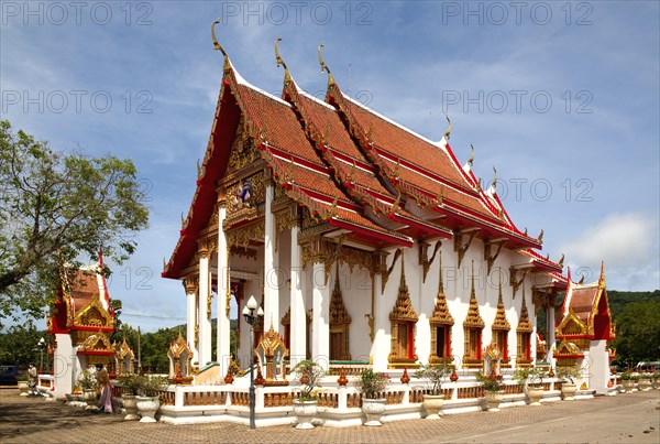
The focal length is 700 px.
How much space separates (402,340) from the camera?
18.1 metres

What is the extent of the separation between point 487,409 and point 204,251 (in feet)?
31.0

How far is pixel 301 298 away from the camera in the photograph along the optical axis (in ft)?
55.0

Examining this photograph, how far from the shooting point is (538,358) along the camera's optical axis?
90.7 ft

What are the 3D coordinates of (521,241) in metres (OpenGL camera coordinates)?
(6.24, -0.64, -22.61)

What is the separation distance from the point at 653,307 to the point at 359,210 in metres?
48.8

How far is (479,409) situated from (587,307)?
9024 mm

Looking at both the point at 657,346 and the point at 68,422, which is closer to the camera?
the point at 68,422

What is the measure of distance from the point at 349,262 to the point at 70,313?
8.58 m

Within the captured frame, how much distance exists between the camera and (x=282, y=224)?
17.7 metres

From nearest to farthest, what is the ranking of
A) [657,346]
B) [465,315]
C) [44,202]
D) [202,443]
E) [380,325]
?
[202,443]
[44,202]
[380,325]
[465,315]
[657,346]

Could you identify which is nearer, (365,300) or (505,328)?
(365,300)

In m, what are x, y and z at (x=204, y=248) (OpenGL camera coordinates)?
(-3.83, -0.80, -21.16)

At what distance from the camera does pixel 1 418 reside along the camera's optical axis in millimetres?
15828

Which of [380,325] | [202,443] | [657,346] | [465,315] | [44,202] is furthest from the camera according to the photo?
[657,346]

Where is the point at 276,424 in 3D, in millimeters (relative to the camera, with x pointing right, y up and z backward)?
(-1062, -4029, -13852)

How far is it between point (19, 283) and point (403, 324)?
30.4 feet

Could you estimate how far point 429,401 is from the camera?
15.0m

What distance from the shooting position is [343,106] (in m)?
21.4

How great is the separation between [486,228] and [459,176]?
564 cm

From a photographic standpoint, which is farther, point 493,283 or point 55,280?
point 493,283

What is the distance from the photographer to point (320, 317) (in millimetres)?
16125

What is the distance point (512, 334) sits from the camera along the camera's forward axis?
2331 centimetres
